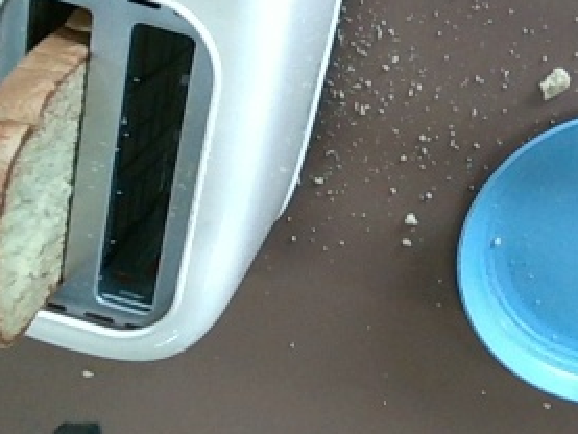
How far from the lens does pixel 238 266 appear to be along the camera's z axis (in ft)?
1.223

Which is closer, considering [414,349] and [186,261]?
[186,261]

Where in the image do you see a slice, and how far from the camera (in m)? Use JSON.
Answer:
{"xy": [13, 190], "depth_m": 0.290}

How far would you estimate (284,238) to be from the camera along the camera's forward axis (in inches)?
20.53

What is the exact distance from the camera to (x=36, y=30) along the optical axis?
1.089ft

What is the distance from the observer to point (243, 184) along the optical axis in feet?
1.103

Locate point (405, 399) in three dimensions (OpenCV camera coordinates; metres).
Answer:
(0.080, 0.123, 0.557)

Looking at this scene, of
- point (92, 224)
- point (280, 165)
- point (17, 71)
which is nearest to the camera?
point (17, 71)

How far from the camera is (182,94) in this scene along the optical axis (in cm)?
38.5

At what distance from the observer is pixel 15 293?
319 mm

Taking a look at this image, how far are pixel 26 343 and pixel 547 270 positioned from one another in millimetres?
359

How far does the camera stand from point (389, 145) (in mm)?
479

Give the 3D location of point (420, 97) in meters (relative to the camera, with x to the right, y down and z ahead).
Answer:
(0.077, -0.070, 0.462)

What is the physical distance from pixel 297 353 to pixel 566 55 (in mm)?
265

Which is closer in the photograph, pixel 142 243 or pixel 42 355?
pixel 142 243

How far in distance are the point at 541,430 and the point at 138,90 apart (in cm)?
36.7

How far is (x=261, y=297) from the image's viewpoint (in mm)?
544

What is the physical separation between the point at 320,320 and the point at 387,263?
6.2 cm
